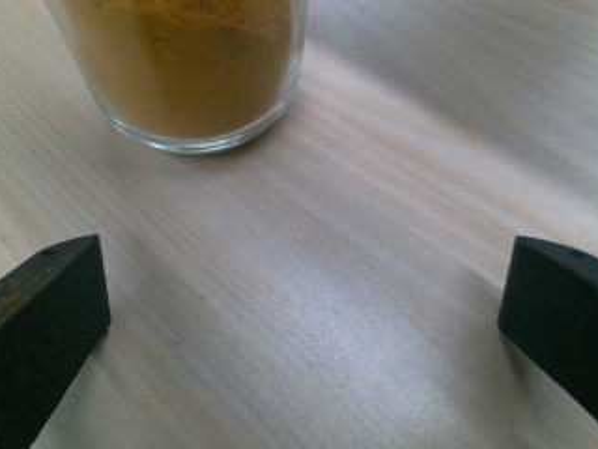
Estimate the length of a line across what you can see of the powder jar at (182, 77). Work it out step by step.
Physical span ≈ 6.8 cm
Edges: (85, 77), (298, 77)
Span in pixels = 298 - 85 = 213 px
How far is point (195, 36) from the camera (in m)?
0.105
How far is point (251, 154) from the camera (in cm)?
14.3
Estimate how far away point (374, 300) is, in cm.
12.1
